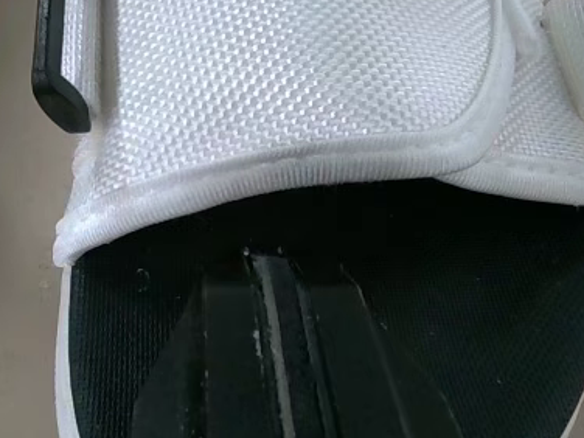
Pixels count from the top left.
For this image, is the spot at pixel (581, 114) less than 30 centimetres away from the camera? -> yes
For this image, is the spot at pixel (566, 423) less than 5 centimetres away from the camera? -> no
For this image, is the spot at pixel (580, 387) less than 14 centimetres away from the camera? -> yes
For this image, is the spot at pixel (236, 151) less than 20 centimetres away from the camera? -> yes
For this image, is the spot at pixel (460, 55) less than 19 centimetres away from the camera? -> yes
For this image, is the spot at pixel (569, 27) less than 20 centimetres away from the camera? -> yes
